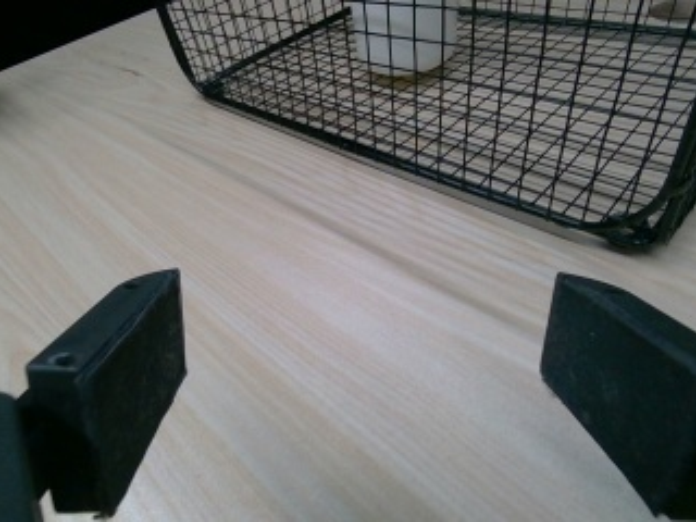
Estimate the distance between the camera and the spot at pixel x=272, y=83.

~0.36 m

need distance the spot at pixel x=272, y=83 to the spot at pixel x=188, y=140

~0.09 m

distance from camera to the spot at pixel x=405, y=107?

~0.30 m

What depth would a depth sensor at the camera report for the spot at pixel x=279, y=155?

~0.28 m

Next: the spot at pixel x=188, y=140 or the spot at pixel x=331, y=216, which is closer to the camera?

the spot at pixel x=331, y=216

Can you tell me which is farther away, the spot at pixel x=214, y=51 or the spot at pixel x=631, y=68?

the spot at pixel x=214, y=51

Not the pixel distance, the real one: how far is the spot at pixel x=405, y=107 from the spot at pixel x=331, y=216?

~0.11 m

